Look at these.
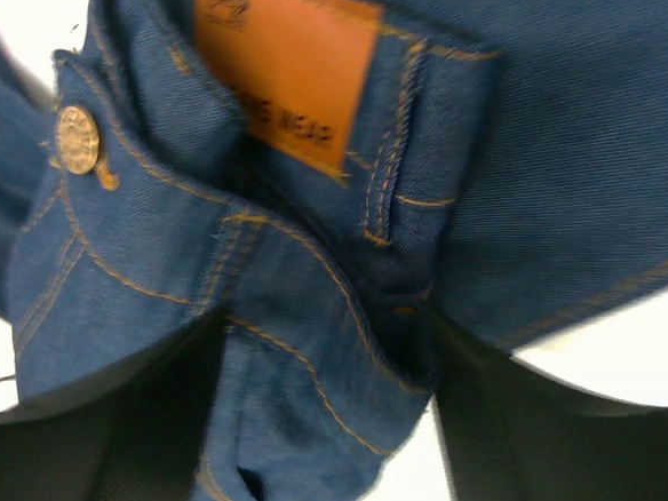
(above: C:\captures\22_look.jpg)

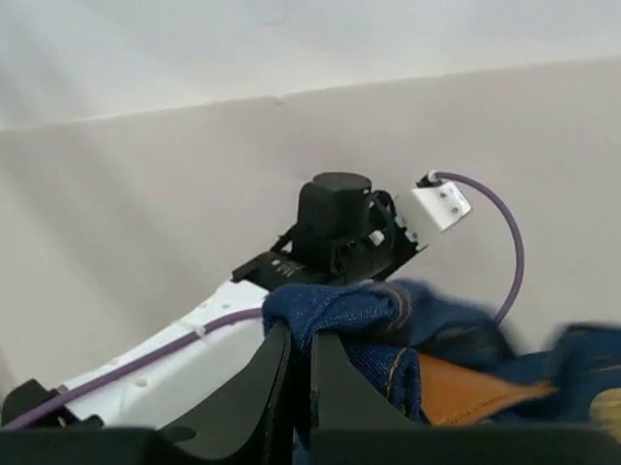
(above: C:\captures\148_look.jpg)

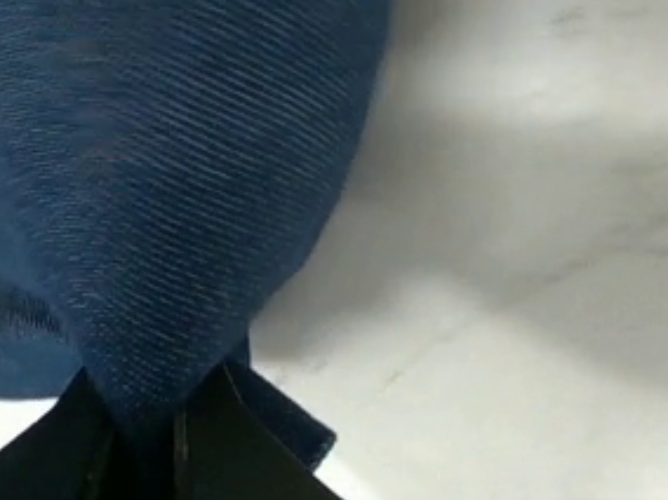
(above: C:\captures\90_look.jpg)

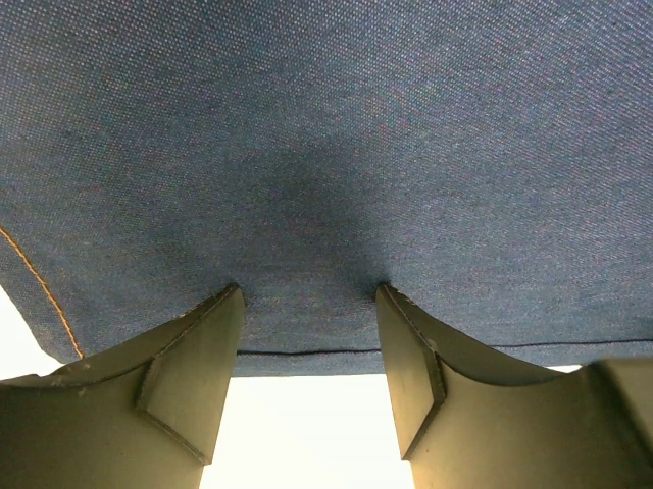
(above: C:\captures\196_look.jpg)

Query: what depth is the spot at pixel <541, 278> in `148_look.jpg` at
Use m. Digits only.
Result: 0.808
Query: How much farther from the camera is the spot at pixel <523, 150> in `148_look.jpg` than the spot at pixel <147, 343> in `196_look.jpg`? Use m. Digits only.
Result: 0.596
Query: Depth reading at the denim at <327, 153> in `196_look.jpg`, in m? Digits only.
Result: 0.114
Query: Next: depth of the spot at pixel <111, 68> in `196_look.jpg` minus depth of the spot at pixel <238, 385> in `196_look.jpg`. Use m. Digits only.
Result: -0.090
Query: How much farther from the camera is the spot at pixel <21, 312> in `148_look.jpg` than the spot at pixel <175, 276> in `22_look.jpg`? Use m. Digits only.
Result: 0.552
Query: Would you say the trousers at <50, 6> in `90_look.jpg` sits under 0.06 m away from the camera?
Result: no
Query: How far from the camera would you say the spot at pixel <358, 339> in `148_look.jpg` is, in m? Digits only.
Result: 0.136
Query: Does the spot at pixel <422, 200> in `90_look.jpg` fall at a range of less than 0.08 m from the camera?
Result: no
